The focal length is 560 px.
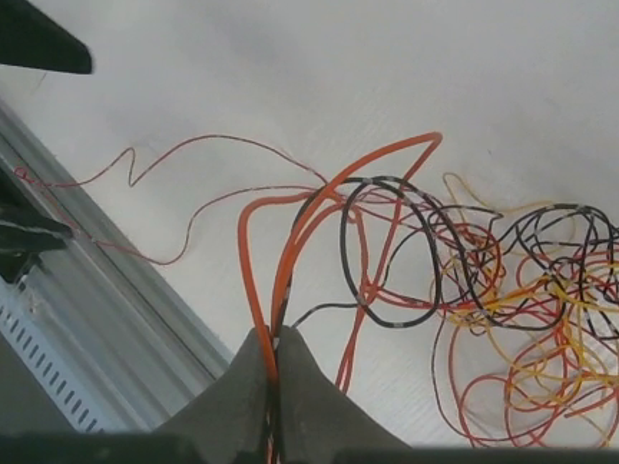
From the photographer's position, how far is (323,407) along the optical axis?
9.0 centimetres

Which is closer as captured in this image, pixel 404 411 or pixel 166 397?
pixel 404 411

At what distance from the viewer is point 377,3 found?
390 mm

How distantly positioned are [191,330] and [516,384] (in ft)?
0.79

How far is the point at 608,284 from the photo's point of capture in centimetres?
32.8

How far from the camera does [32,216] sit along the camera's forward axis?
0.20 meters

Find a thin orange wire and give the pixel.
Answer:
[264, 304]

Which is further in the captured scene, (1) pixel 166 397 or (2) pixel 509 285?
(1) pixel 166 397

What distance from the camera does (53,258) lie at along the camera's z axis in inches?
18.99

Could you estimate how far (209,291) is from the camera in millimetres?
426

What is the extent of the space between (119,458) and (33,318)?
1.714 ft

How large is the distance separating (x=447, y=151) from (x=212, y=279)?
0.638ft

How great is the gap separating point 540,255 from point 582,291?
0.03 metres

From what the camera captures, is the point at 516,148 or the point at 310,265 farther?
the point at 310,265

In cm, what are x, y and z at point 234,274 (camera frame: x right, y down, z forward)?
(-5.7, 3.2, 41.9)

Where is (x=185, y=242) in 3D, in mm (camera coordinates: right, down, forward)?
(-98, 8, 435)

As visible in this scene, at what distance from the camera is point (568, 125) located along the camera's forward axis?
1.144ft

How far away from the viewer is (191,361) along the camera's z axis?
1.417 ft
